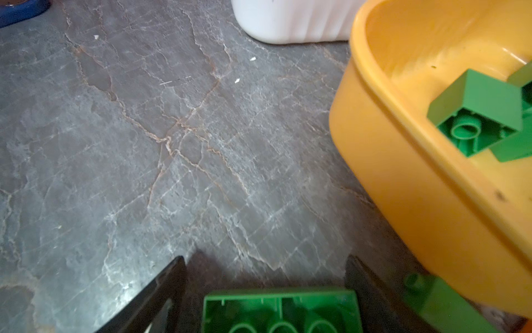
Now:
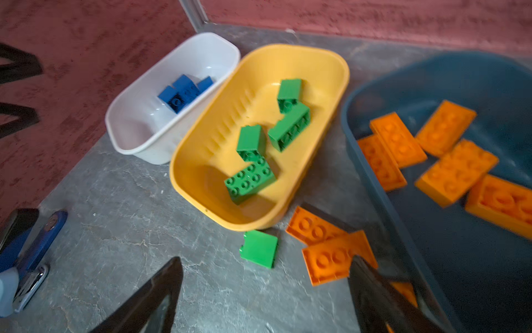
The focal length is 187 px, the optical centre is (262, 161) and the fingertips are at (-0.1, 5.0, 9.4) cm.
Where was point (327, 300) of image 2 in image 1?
out of view
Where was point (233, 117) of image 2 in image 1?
[423, 48]
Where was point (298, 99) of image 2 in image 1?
out of view
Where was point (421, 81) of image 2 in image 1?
out of view
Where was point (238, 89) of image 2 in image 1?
[469, 10]
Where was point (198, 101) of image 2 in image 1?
out of view
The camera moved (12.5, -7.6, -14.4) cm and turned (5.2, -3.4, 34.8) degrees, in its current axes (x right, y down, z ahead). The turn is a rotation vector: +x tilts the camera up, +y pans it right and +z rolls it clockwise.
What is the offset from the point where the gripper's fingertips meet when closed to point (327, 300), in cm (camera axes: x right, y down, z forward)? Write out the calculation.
Match in image 1: out of view, so can't triangulate
Depth by eye ≈ 18.9 cm
Right of the camera ≈ 6.5 cm
Down from the camera ≈ 13.2 cm
From the fingertips = (right, down, depth) - fingertips = (6.5, 13.2, 18.9) - (-0.1, 5.0, 9.4) = (6.6, 8.2, 9.5) cm
Between the fingers? no
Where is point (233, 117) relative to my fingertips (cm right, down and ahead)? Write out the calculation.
Match in image 1: (423, 48)
Lens distortion: small
With the camera's turn undone = (423, 48) rotated by (-5.2, 3.4, -34.8) degrees = (343, -6)
Parallax in y = -6 - 117 = -123 px
Pixels from centre = -6 - 161 = -167 px
Depth = (focal length · move down - pixels from centre · move ahead) / parallax = (187 · (-7.6) - (-167) · (-14.4)) / (-123) = (-1421.2 - 2404.8) / (-123) = -3826 / (-123) = 31.1 cm
Right of the camera ≈ -4.9 cm
Down from the camera ≈ -6.8 cm
From the fingertips = (right, down, depth) - fingertips = (-4.9, -6.8, 31.1) - (-0.1, 5.0, 9.4) = (-4.8, -11.8, 21.7) cm
Between the fingers? no
